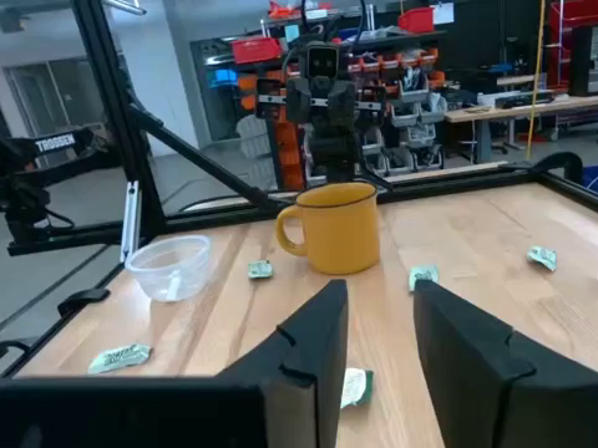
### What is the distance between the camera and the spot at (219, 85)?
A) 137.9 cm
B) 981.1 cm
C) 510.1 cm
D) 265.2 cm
C)

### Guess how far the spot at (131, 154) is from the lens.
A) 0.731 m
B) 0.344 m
A)

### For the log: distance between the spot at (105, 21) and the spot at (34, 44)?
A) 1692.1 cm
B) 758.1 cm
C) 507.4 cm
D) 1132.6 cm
C)

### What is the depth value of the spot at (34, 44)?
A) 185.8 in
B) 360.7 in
A)

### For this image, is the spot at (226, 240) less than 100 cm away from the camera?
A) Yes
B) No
A)

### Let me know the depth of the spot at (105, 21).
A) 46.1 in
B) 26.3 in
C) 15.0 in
B)

